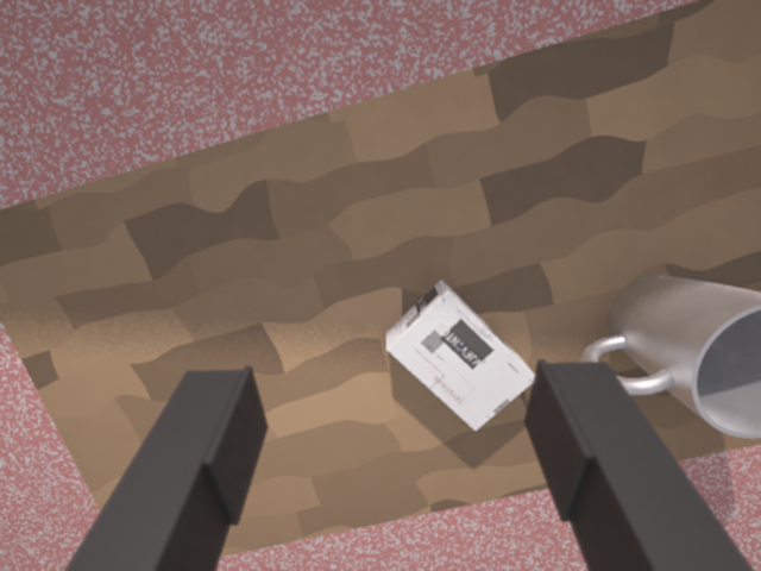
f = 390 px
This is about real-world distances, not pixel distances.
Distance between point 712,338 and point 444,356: 152 mm
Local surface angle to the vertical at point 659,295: 5°
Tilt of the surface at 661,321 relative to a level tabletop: 86°
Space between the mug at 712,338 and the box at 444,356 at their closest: 31 mm
